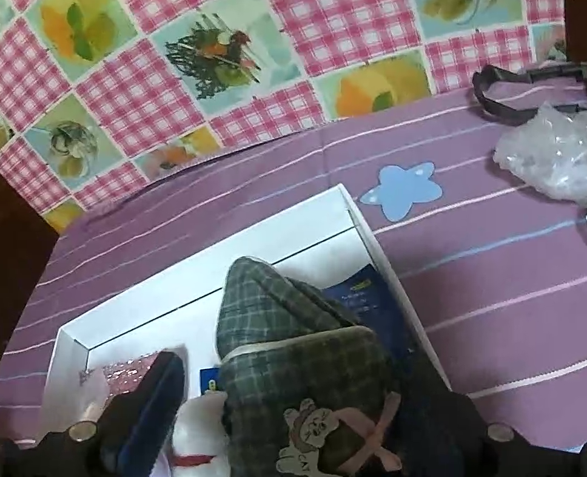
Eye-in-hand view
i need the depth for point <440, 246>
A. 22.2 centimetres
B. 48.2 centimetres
A
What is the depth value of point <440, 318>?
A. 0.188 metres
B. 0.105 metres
A
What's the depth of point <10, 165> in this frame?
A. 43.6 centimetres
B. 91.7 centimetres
A
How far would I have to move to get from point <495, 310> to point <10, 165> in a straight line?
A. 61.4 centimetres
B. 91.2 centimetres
A
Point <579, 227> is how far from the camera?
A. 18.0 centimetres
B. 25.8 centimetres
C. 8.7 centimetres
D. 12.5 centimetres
A
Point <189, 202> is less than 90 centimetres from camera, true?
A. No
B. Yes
B
